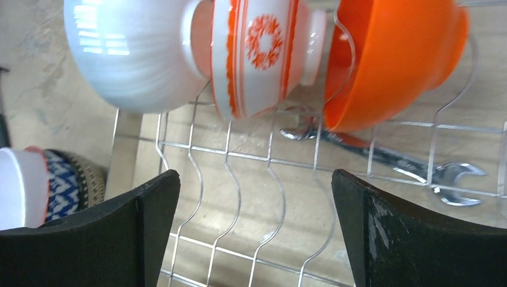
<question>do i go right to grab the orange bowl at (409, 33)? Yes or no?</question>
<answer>yes</answer>
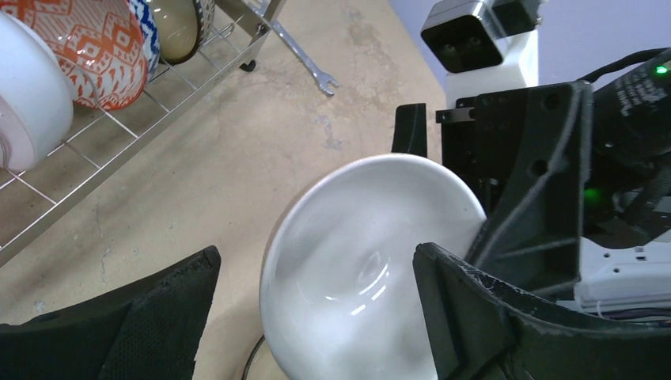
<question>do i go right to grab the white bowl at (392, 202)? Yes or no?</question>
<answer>yes</answer>
